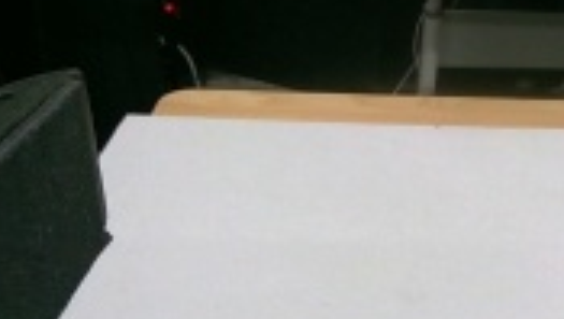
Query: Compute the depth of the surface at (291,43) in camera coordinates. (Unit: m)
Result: Somewhere near 2.101 meters.
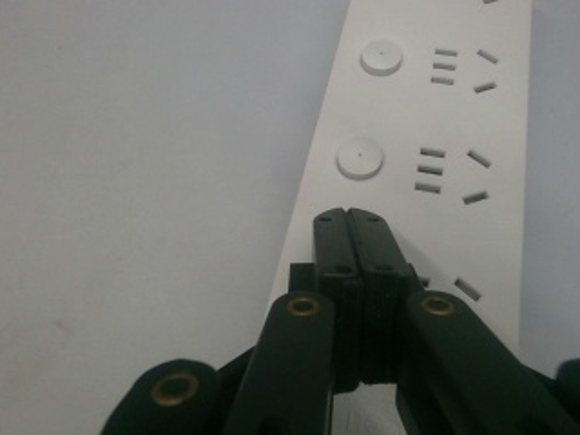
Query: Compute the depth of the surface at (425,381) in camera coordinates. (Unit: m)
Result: Somewhere near 0.063 meters.
